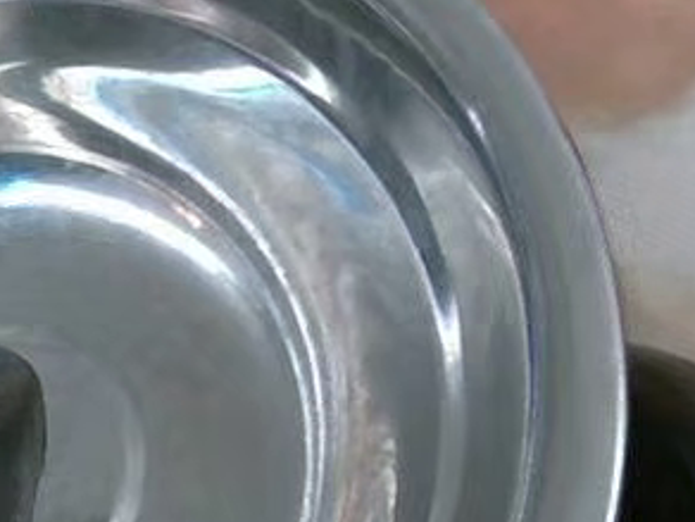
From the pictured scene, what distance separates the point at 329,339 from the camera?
0.415ft

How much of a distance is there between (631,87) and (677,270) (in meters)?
0.032

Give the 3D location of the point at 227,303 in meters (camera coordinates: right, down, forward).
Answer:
(-0.017, 0.006, 0.134)

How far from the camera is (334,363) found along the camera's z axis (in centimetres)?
12.5

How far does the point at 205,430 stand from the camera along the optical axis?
0.417 ft

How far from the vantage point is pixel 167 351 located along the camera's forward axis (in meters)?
0.133

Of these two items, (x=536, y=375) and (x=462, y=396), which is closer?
(x=536, y=375)

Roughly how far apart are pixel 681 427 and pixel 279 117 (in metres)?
0.071

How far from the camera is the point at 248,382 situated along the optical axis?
0.129 metres

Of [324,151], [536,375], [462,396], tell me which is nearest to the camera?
[536,375]

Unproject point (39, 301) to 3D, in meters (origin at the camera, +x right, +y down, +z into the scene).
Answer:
(-0.046, 0.006, 0.138)

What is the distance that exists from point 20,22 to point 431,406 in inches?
3.24

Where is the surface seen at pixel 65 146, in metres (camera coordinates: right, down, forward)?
(-0.044, -0.018, 0.145)

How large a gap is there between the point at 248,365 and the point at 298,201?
23 mm

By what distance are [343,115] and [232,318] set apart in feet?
0.104

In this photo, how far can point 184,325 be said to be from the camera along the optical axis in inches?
5.31

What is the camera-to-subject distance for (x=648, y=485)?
84mm

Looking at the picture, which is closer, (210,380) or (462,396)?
(462,396)

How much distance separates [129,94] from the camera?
14.0cm

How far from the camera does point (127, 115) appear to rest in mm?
141

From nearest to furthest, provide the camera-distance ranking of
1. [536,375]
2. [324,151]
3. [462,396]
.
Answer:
1. [536,375]
2. [462,396]
3. [324,151]

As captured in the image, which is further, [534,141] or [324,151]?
[324,151]

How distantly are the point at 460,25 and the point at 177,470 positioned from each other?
0.065m
